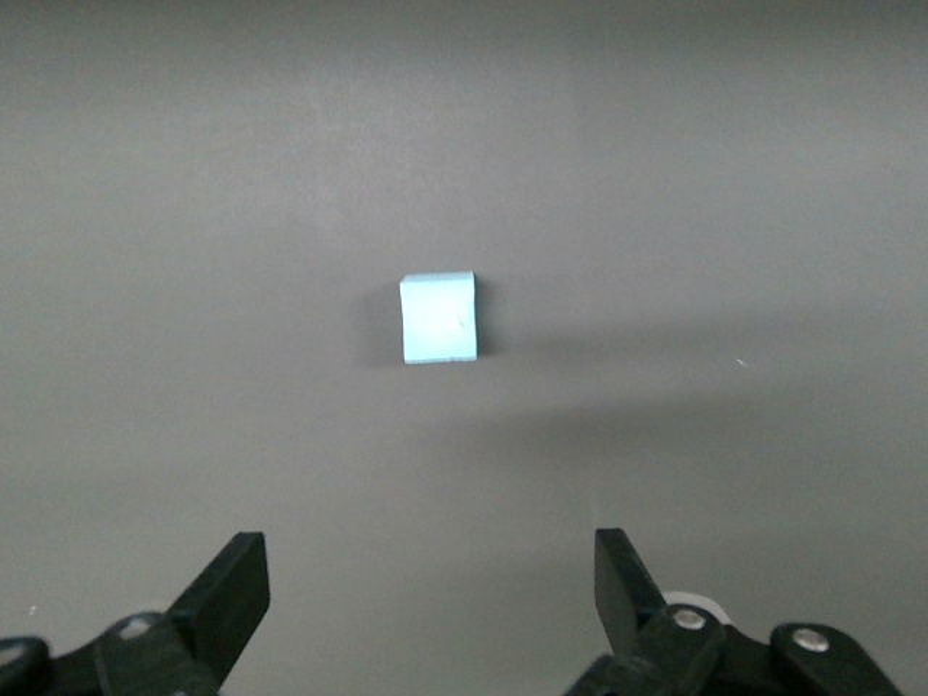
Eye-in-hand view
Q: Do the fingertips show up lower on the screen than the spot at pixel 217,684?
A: No.
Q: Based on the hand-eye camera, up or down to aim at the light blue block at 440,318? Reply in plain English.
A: Up, in the image.
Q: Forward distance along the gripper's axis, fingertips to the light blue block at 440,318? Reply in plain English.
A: Looks like 28.5 cm.
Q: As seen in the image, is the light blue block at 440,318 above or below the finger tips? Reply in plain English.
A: In the image, the light blue block at 440,318 is above the finger tips.
